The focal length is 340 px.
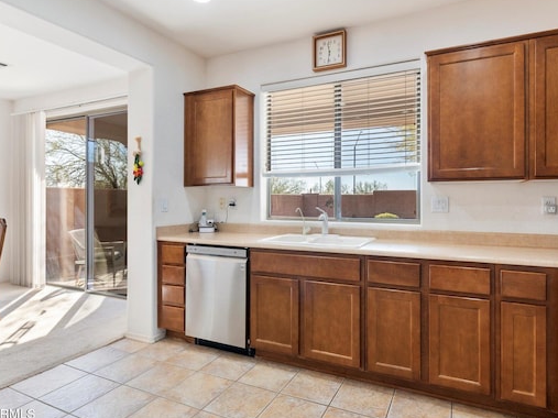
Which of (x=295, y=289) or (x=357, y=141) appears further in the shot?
(x=357, y=141)

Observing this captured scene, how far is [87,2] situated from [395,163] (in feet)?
8.65

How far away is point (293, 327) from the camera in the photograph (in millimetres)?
2503

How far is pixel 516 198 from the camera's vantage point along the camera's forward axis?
2.28 metres

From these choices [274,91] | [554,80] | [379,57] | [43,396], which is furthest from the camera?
[274,91]

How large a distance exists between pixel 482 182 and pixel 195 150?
2.54 m

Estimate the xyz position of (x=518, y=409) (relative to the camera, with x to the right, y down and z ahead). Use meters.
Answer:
(1.38, 1.15, 1.86)

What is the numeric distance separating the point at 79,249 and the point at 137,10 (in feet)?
10.7

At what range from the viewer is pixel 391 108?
2797 millimetres

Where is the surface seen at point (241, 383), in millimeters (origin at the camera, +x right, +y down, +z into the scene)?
(-245, 1186, 2372)

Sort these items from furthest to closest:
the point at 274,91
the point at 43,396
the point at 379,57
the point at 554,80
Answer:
the point at 274,91
the point at 379,57
the point at 43,396
the point at 554,80

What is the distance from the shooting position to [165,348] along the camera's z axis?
3.00 metres

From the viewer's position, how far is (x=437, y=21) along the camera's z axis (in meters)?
2.53

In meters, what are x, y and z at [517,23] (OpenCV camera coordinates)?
(1.72, -1.33, 2.26)

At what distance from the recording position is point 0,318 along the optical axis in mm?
3749

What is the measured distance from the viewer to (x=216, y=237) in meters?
3.10

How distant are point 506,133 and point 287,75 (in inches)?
77.4

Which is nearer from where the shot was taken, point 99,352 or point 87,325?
point 99,352

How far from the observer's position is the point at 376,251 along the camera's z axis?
217cm

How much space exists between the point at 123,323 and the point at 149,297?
0.65 meters

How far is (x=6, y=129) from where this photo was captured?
17.2 feet

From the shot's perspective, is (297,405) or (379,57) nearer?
(297,405)

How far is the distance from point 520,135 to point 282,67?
83.8 inches
